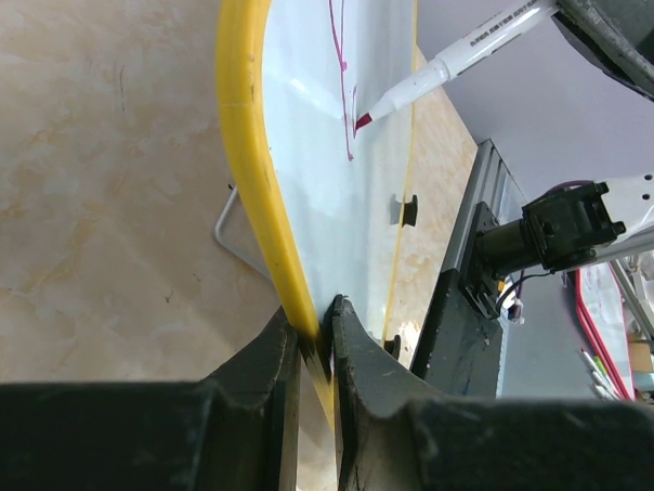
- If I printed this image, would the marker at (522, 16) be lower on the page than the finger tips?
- no
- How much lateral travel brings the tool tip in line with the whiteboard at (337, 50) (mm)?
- 6 millimeters to the right
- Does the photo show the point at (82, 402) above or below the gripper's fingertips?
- below
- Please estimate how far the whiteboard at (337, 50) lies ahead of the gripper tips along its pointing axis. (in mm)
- 54 millimeters
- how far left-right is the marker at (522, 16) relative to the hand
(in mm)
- 68 millimeters to the right
